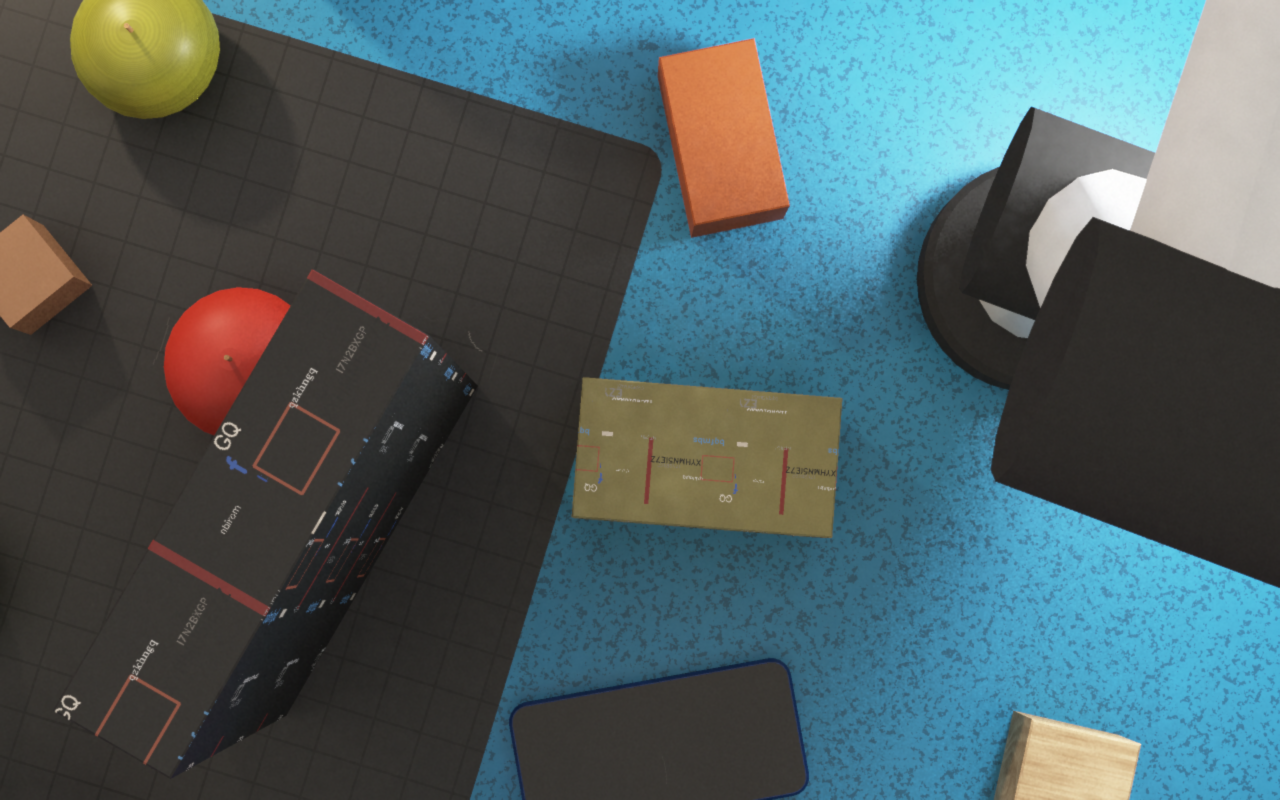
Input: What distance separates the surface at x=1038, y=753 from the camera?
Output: The camera is 1110 millimetres from the surface at x=1038, y=753.
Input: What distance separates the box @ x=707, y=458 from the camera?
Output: The camera is 1090 millimetres from the box @ x=707, y=458.
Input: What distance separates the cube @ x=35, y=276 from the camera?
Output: The camera is 1134 millimetres from the cube @ x=35, y=276.
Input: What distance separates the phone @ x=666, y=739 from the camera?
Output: The camera is 1155 millimetres from the phone @ x=666, y=739.
